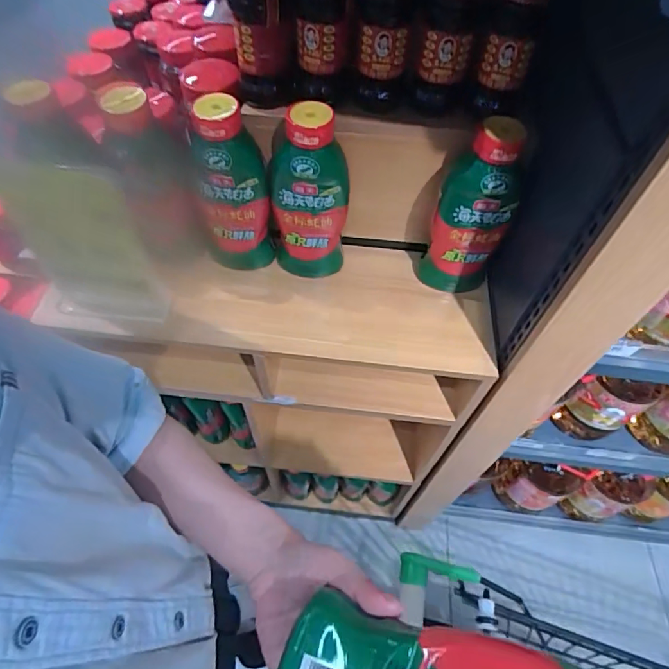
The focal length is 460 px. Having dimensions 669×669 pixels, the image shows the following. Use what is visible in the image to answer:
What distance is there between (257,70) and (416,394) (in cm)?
50.7

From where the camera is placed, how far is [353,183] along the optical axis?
0.602 m

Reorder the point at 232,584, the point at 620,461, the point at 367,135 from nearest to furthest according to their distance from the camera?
the point at 232,584, the point at 367,135, the point at 620,461

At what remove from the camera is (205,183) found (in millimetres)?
535

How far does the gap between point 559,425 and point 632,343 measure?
44.2 centimetres

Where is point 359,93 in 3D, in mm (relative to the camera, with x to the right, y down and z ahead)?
(28, -273, 500)

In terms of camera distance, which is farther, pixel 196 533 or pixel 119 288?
pixel 119 288

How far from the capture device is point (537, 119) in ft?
1.588

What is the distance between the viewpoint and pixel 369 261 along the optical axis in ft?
2.235

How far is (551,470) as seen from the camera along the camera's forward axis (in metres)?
1.141

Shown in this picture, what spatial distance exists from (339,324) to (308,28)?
0.340m

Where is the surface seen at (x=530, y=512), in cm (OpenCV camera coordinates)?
(54.3, 48.9, 130.2)

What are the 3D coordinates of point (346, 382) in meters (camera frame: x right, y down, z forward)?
(0.019, 0.075, 0.733)

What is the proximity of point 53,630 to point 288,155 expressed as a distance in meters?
0.437

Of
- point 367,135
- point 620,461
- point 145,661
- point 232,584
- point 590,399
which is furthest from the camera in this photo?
point 620,461

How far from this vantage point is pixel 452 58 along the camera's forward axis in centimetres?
46.5

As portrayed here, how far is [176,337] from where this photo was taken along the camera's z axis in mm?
599

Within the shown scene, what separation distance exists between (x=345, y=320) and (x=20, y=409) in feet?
1.340

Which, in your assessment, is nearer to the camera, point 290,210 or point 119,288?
point 290,210

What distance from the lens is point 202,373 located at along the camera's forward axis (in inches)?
29.09

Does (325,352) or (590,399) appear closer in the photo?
(325,352)

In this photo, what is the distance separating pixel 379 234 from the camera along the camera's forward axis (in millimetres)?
670

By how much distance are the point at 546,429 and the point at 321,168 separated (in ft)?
2.674
